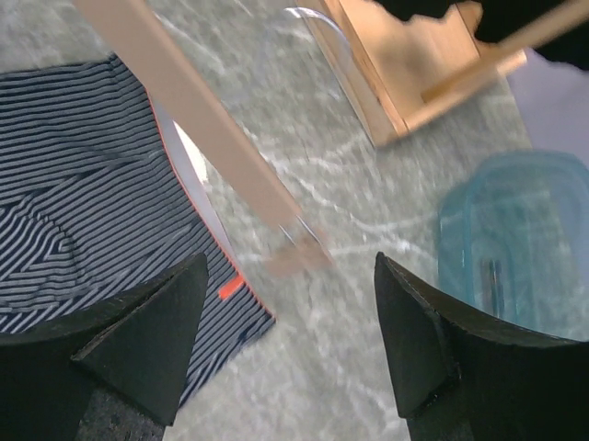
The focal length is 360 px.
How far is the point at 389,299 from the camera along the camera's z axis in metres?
0.12

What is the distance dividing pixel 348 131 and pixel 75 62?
0.960 ft

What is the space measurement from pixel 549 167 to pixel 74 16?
54.9 cm

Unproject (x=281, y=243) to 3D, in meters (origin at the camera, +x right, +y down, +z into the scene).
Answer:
(-0.023, 0.028, 0.402)

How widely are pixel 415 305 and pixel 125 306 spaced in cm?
7.3

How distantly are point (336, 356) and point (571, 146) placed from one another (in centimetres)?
42.7

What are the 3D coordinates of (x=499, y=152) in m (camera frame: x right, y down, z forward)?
(0.284, -0.096, 0.515)

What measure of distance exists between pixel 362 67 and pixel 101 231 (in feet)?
1.03

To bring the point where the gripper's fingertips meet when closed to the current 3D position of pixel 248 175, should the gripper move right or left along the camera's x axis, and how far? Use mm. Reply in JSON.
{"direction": "left", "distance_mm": 29}

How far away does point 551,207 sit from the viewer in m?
0.54

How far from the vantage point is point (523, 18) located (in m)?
0.33

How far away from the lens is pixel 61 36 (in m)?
0.34

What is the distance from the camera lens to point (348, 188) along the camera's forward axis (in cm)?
43.3

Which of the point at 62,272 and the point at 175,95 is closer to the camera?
the point at 175,95

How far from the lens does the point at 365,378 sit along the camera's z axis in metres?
0.43

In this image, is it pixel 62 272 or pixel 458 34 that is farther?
pixel 458 34

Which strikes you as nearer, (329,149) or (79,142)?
(79,142)

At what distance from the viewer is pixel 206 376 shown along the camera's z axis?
0.36m

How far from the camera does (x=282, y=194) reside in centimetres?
24.0

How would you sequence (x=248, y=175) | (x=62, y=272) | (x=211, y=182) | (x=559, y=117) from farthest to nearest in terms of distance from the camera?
(x=559, y=117) → (x=211, y=182) → (x=62, y=272) → (x=248, y=175)

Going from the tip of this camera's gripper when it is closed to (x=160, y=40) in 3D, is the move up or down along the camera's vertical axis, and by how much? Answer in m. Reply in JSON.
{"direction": "up", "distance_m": 0.110}

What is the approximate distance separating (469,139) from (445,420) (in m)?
0.49

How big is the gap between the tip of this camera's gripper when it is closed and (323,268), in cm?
27.2

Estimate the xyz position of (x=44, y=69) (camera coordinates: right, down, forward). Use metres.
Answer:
(-0.240, -0.140, 0.334)

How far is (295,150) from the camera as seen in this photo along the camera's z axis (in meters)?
0.41

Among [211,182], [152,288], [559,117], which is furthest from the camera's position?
[559,117]

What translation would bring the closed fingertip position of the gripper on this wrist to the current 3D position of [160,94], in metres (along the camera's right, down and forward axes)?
(-0.072, -0.087, 0.049)
